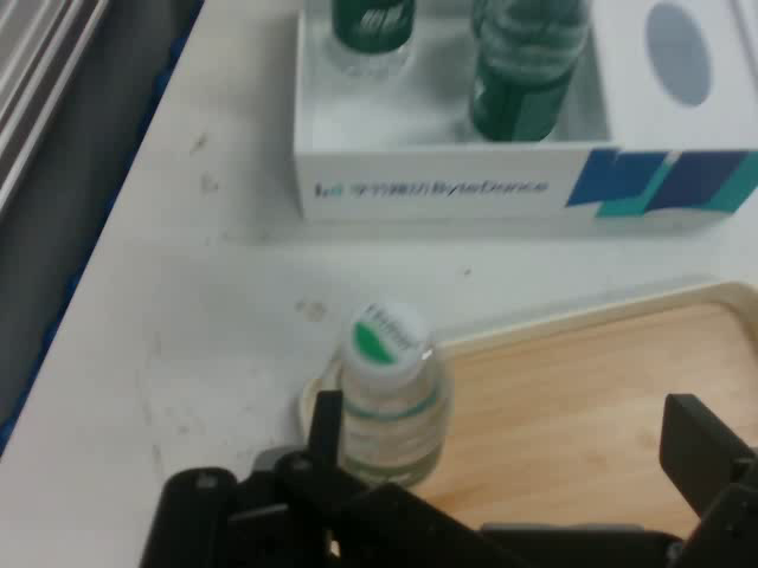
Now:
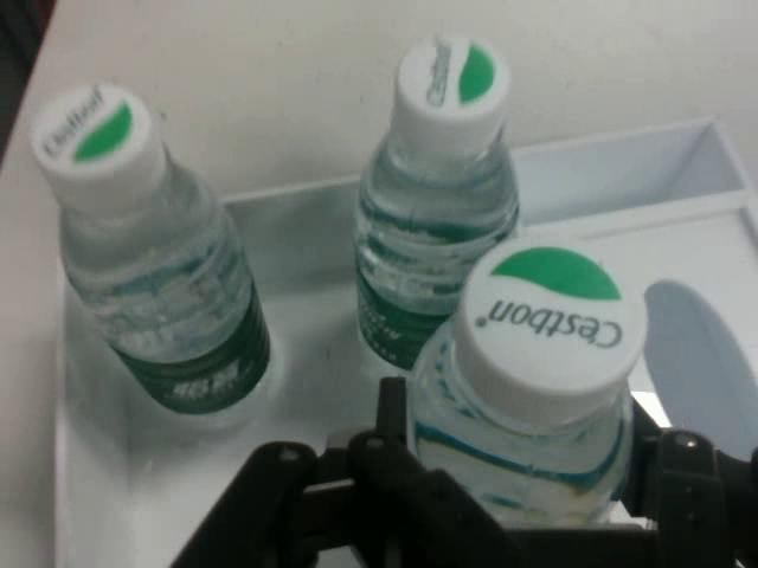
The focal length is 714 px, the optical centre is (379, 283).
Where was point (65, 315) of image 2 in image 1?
out of view
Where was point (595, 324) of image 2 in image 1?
out of view
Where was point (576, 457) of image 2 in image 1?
out of view
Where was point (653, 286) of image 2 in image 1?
[659, 3]
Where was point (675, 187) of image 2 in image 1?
out of view
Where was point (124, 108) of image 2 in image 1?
out of view
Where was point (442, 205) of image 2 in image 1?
out of view
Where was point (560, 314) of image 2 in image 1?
out of view
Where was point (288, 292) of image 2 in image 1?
[421, 17]
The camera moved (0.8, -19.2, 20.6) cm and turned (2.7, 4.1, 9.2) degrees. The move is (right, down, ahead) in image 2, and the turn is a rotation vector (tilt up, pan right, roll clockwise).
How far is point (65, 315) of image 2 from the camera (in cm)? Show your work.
In image 1: out of view, so can't triangulate
Depth by eye ~ 29.5 cm
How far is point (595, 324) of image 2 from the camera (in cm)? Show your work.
In image 1: out of view, so can't triangulate
Depth by eye ~ 12.9 cm
